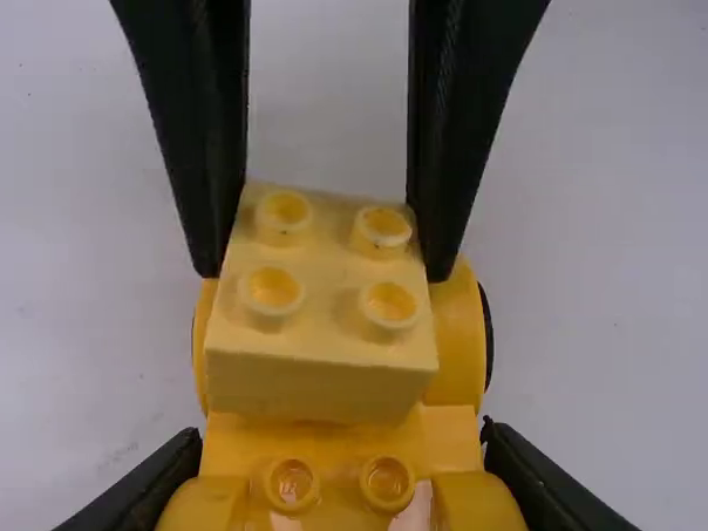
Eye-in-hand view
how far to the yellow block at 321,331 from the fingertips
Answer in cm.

3.8 cm.

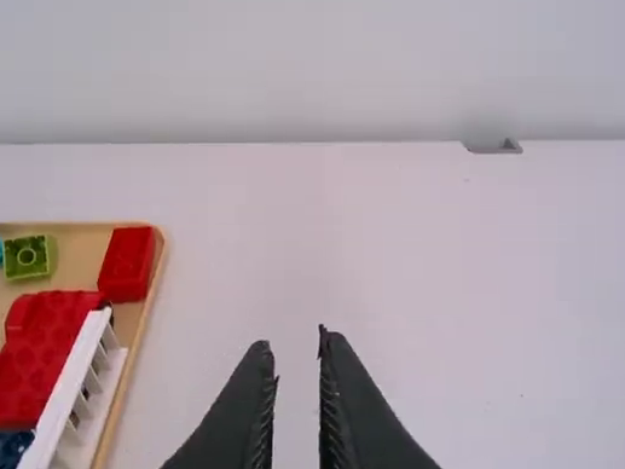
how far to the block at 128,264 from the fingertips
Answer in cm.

28.8 cm.

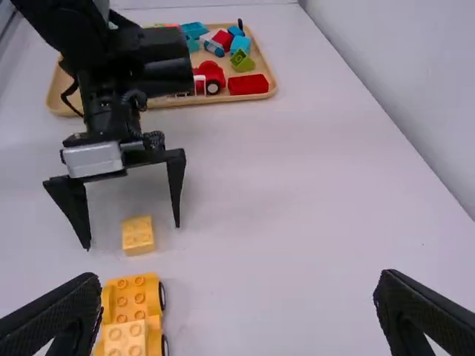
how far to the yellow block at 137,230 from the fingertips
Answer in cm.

24.9 cm.

